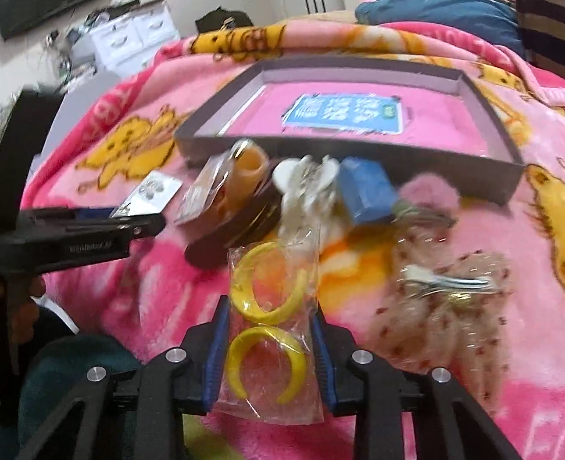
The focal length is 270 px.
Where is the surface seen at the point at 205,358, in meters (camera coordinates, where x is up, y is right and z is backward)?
(-0.040, -0.024, -0.075)

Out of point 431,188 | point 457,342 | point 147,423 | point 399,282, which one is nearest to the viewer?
point 147,423

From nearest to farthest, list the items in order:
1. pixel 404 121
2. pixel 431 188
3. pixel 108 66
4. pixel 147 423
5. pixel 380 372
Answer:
pixel 147 423, pixel 380 372, pixel 431 188, pixel 404 121, pixel 108 66

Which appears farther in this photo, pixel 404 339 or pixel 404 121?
pixel 404 121

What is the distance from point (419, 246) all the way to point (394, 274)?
25 millimetres

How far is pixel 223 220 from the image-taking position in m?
0.16

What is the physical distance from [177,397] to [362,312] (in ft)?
0.34

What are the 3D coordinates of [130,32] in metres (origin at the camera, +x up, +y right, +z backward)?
(1.042, -0.772, -0.949)

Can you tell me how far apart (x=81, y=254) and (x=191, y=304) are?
0.07m

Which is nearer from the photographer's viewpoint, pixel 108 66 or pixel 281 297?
pixel 281 297

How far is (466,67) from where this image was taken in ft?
1.08

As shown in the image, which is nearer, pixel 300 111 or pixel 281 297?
pixel 281 297

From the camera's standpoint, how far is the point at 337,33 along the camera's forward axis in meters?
0.40

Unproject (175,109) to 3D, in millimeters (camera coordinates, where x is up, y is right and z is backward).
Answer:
(197, -171, -380)

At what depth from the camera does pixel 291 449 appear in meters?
0.11

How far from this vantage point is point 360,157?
0.588ft

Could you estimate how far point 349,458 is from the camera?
0.318ft

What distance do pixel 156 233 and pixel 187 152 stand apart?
0.09m

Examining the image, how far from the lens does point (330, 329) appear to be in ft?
0.30

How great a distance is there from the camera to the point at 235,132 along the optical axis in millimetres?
281

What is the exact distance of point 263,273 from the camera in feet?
0.38

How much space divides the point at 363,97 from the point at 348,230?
0.20 meters

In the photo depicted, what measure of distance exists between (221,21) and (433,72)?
2115 mm
